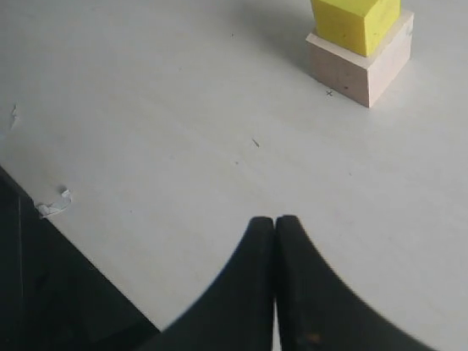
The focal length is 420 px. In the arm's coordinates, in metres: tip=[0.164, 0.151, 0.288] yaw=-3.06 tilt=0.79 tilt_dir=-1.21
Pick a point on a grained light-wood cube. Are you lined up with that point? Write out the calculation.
Grained light-wood cube: at (358, 76)
Where the gripper would land, going straight down: (349, 290)
Offset right in the picture ≈ 0.025 m
Offset up in the picture ≈ 0.207 m
Picture right, in the arm's axes = (cos(yaw), sin(yaw)) = (cos(-3.06), sin(-3.06)) = (-0.997, -0.082)
Picture up, in the arm's axes = (-sin(yaw), cos(yaw)) = (0.082, -0.997)
Move = offset right · picture right + offset up · picture up = 0.025 · (-0.997, -0.082) + 0.207 · (0.082, -0.997) = (-0.008, -0.208) m
New position = tip + move = (0.164, 0.151) + (-0.008, -0.208) = (0.156, -0.057) m
Distance to move = √((-0.008)² + (-0.208)²) = 0.208 m
Lined up (within 0.02 m)? 0.208 ≥ 0.02, so no
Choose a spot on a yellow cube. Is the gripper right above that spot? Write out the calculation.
Yellow cube: at (356, 0)
Where the gripper would land, going straight down: (349, 290)
Offset right in the picture ≈ 0.028 m
Offset up in the picture ≈ 0.237 m
Picture right, in the arm's axes = (cos(yaw), sin(yaw)) = (cos(-3.06), sin(-3.06)) = (-0.997, -0.082)
Picture up, in the arm's axes = (-sin(yaw), cos(yaw)) = (0.082, -0.997)
Move = offset right · picture right + offset up · picture up = 0.028 · (-0.997, -0.082) + 0.237 · (0.082, -0.997) = (-0.008, -0.239) m
New position = tip + move = (0.164, 0.151) + (-0.008, -0.239) = (0.156, -0.088) m
Distance to move = √((-0.008)² + (-0.239)²) = 0.239 m
Lined up (within 0.02 m)? 0.239 ≥ 0.02, so no
